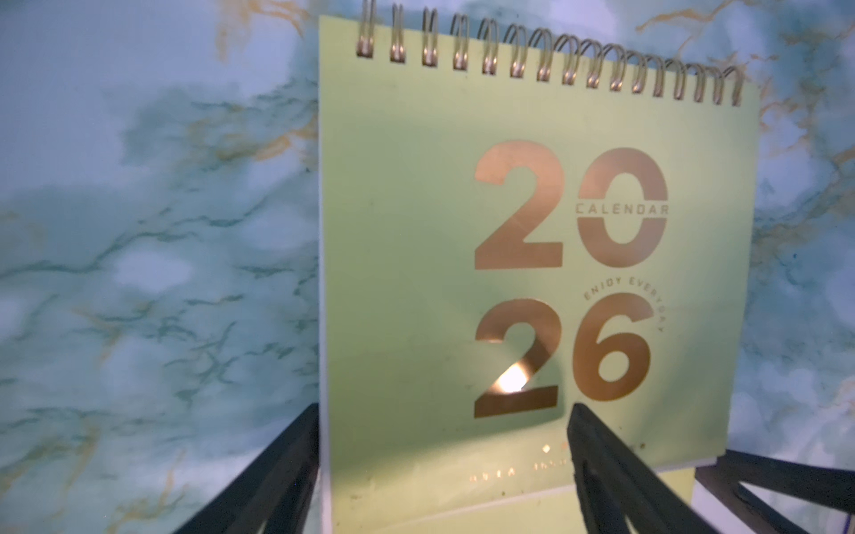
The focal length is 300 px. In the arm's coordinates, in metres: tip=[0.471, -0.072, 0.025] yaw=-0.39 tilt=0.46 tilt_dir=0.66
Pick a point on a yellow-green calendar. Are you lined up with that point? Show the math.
Yellow-green calendar: pixel (539, 169)
Going straight down, the gripper lands at: (438, 412)
Offset right in the image ≈ 0.031 m
Offset up in the image ≈ 0.073 m
Image right, in the arm's axes = (cos(yaw), sin(yaw)) = (cos(-0.39), sin(-0.39)) = (0.925, -0.380)
Image up, in the arm's axes = (-sin(yaw), cos(yaw)) = (0.380, 0.925)
Move = offset right · image right + offset up · image up = 0.031 · (0.925, -0.380) + 0.073 · (0.380, 0.925) = (0.056, 0.056) m
Target = tip + move = (0.471, -0.072) + (0.056, 0.056) = (0.527, -0.016) m
Length of the move = √(0.056² + 0.056²) = 0.079 m
Lined up (within 0.02 m)? 0.079 ≥ 0.02, so no
